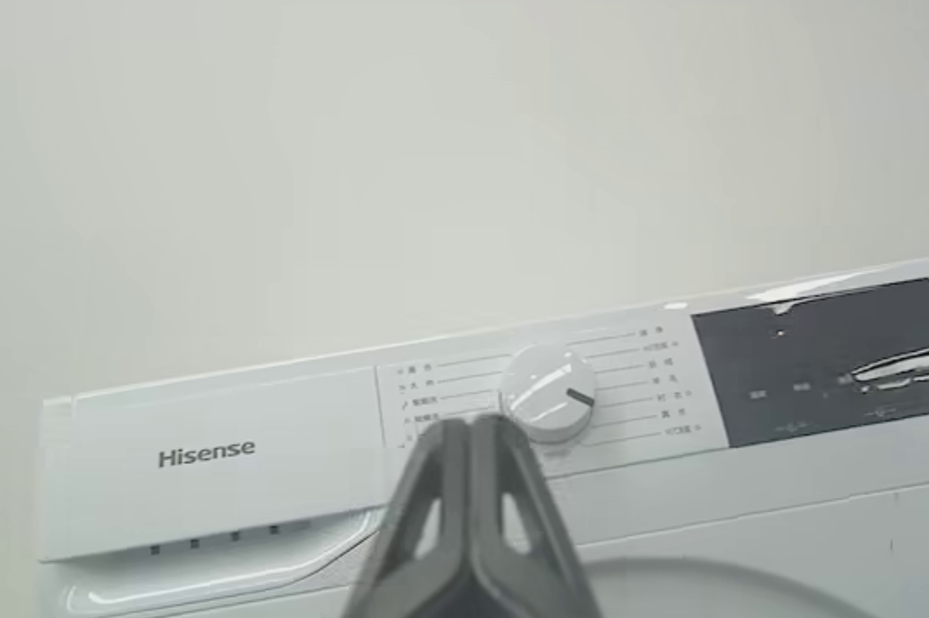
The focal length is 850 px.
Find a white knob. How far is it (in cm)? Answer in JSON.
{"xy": [551, 386], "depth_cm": 48.7}
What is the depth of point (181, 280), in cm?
113.4
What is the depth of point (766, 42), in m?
1.205
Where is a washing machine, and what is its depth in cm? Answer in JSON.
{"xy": [829, 490], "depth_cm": 48.1}
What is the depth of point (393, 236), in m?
1.151
